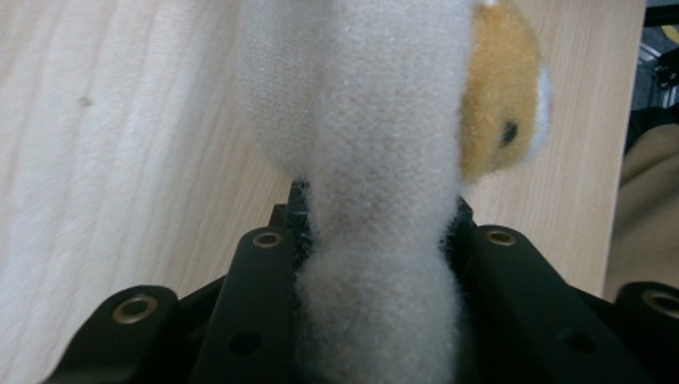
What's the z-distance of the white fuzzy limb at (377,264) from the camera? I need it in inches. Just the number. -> 2.7
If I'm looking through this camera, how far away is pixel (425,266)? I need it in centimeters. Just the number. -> 7.1
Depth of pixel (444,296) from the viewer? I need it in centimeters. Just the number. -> 7.0
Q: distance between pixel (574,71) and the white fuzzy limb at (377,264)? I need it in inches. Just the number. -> 6.9
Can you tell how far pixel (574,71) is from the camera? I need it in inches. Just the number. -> 7.0
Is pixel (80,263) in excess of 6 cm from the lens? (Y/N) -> Y
